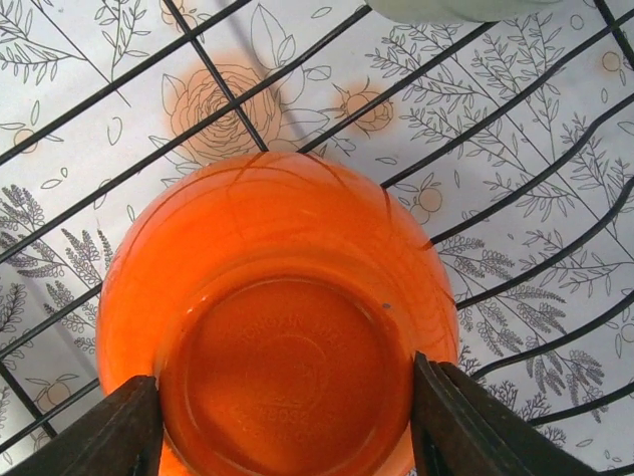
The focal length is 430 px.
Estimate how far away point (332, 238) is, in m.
0.094
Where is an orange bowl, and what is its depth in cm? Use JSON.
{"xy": [277, 298], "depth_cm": 8.8}
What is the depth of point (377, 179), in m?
0.175
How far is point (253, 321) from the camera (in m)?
0.088
